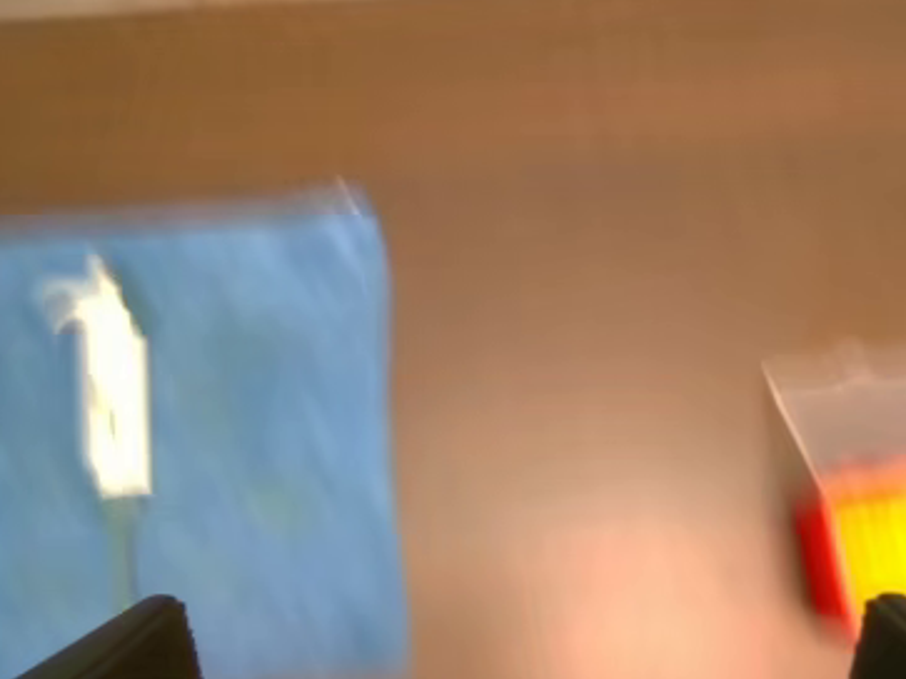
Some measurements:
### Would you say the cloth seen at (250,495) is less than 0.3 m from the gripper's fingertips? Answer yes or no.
no

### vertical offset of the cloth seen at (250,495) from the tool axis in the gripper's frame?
0.233 m down

